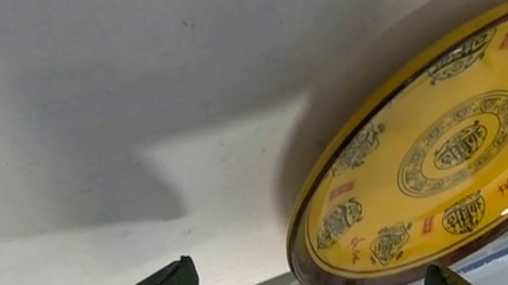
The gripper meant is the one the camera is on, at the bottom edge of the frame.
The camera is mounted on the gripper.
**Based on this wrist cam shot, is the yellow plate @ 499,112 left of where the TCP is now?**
no

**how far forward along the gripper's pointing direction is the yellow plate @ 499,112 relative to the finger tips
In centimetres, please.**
7.0 centimetres

